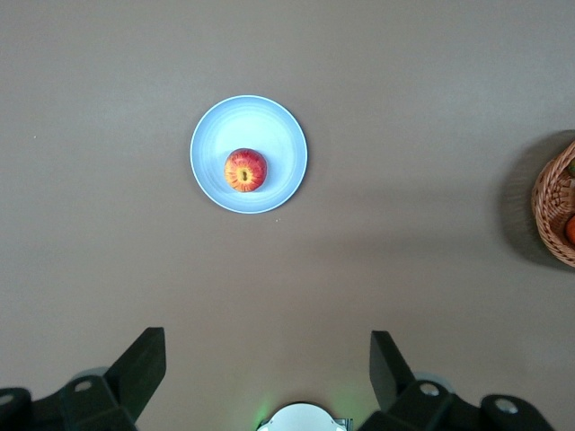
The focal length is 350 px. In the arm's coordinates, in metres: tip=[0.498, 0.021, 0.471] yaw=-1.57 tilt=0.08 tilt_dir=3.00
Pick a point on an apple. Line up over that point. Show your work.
Apple: at (246, 166)
Going straight down, the gripper lands at: (287, 209)
Gap right in the picture ≈ -0.063 m
Gap up in the picture ≈ 0.080 m
Picture right, in the arm's axes = (cos(yaw), sin(yaw)) = (cos(-1.57), sin(-1.57)) = (0.001, -1.000)
Picture up, in the arm's axes = (-sin(yaw), cos(yaw)) = (1.000, 0.001)
Move = gap right · picture right + gap up · picture up = -0.063 · (0.001, -1.000) + 0.080 · (1.000, 0.001) = (0.080, 0.063) m
Goal = tip + move = (0.498, 0.021) + (0.080, 0.063) = (0.578, 0.084) m
Length of the move = √(0.080² + 0.063²) = 0.102 m
Already lined up (within 0.02 m)? 0.102 ≥ 0.02, so no
